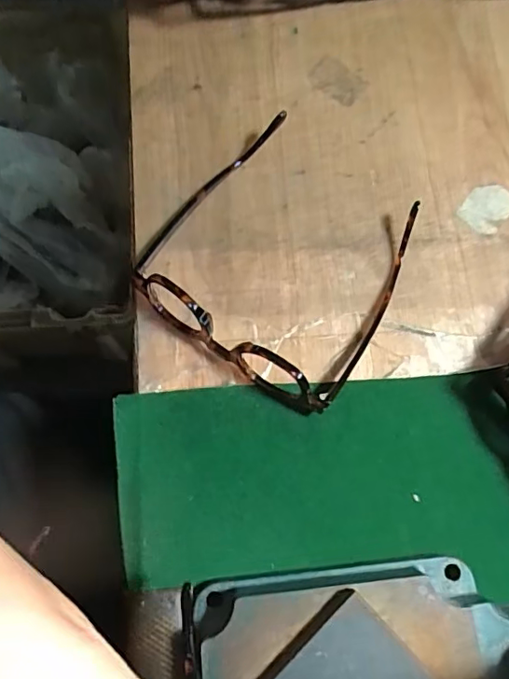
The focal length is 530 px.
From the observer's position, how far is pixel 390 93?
37.8cm

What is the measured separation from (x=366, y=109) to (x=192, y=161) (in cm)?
13.0

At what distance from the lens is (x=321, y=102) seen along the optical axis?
0.377 metres

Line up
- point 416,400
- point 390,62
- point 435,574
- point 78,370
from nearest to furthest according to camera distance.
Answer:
point 435,574
point 416,400
point 390,62
point 78,370

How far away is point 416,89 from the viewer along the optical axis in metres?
0.380

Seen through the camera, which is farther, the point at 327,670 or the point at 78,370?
the point at 78,370

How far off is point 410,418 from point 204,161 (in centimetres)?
21.3

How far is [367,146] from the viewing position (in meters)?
0.366

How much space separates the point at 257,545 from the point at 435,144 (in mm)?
288

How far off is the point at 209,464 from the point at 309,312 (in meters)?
0.110

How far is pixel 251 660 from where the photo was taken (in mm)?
245

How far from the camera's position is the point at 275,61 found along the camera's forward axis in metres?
0.382

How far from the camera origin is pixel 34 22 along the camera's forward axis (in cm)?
84.6

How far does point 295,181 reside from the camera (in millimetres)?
358

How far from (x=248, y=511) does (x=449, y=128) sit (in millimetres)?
290

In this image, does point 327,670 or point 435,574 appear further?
point 435,574

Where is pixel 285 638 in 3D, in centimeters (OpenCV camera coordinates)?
(1.5, 14.0, 24.7)

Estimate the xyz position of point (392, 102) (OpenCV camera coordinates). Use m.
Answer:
(0.098, -0.169, 0.375)

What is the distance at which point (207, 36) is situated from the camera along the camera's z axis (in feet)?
1.243

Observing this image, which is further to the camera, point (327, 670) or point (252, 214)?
point (252, 214)

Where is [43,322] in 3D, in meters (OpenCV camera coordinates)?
(-0.316, -0.025, 0.801)

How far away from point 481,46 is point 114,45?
0.665 meters

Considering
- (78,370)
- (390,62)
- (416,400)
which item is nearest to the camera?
(416,400)
